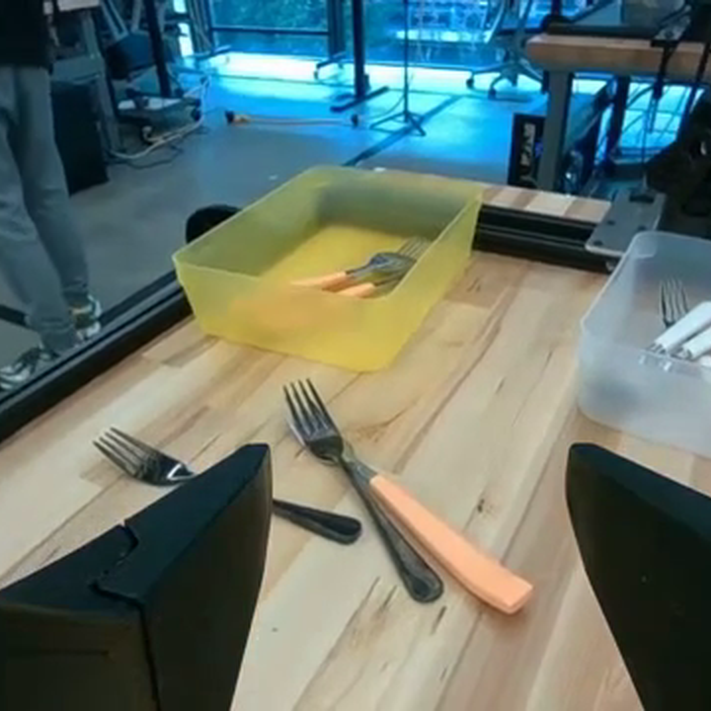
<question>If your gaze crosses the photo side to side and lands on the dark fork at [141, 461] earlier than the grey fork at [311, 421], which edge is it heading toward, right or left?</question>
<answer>right</answer>
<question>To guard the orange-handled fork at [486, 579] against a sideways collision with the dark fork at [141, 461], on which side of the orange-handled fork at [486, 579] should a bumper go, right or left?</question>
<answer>left</answer>
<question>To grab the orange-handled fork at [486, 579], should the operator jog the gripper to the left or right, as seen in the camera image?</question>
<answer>right</answer>
